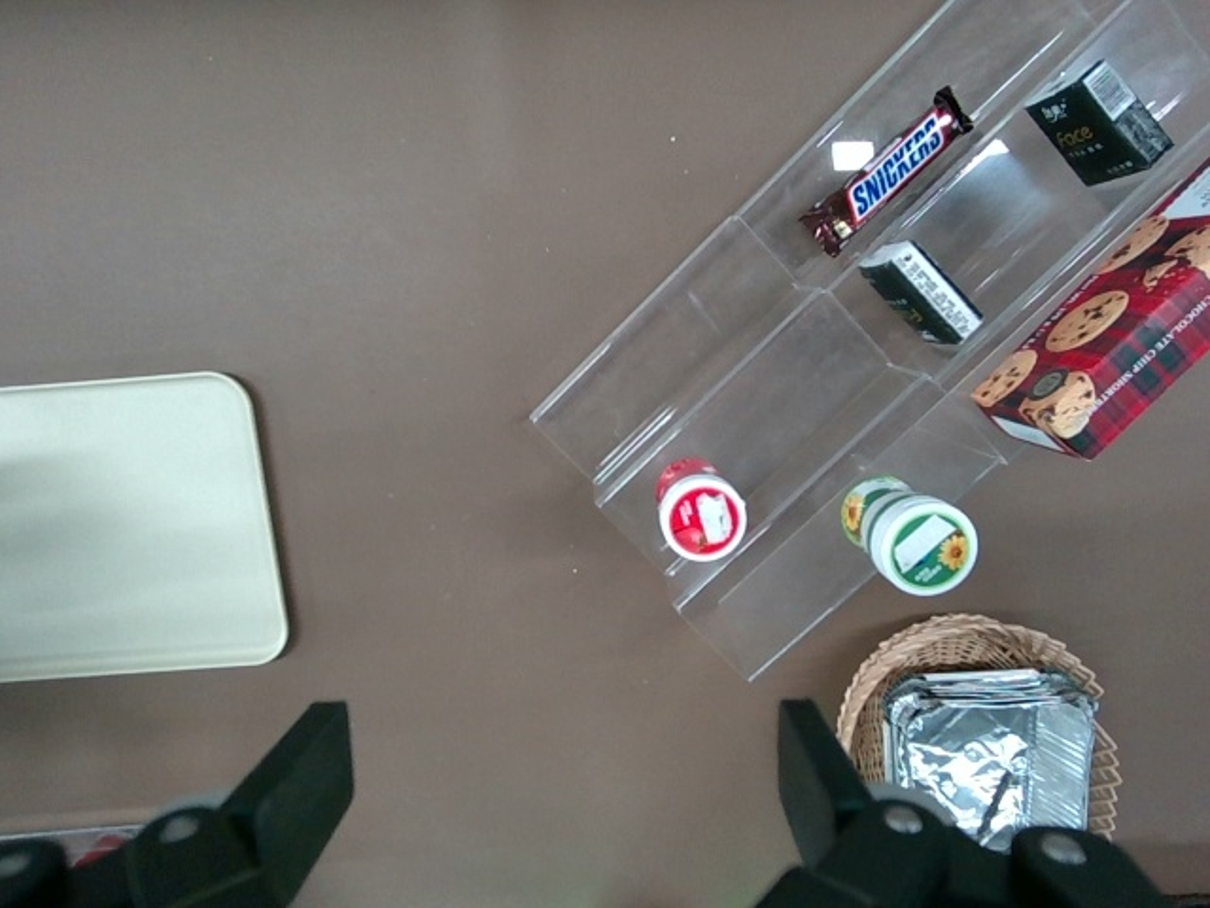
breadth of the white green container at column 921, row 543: 47 millimetres.
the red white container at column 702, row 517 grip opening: 49 millimetres.
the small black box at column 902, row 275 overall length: 78 millimetres.
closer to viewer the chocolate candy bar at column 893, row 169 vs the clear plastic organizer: The chocolate candy bar.
